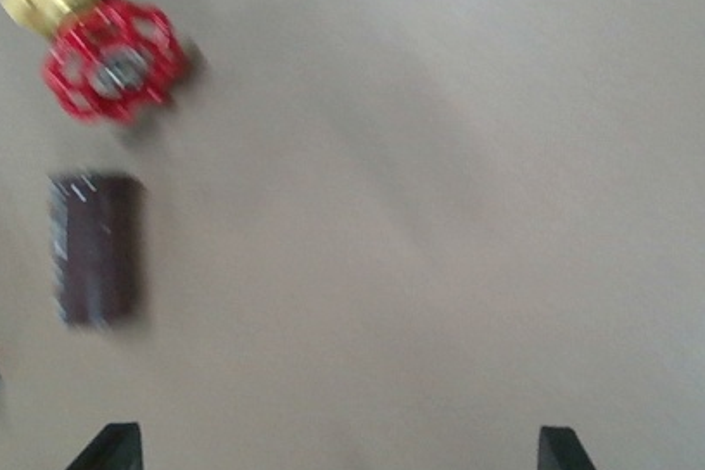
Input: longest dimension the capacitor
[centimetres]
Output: I make the capacitor about 6.2 cm.
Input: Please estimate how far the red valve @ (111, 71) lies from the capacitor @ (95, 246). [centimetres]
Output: ~7.1 cm
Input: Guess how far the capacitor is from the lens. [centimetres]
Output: Looks like 26.6 cm.
